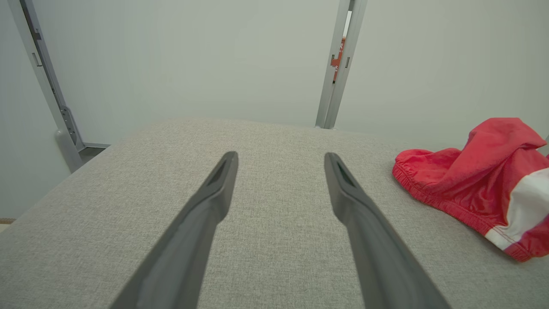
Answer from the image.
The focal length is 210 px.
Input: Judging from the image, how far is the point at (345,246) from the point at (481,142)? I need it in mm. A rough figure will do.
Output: They're about 218 mm apart.
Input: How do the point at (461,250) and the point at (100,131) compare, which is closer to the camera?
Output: Pretty sure it's the point at (461,250).
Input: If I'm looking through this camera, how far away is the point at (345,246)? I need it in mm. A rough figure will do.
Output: 222 mm.
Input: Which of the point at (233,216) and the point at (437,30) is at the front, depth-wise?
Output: The point at (233,216) is in front.
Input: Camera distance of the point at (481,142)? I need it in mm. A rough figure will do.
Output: 254 mm or so.
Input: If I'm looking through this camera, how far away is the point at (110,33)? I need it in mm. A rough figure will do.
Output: It's 672 mm away.
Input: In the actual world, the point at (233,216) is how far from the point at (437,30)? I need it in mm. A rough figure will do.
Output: Best guess: 833 mm.
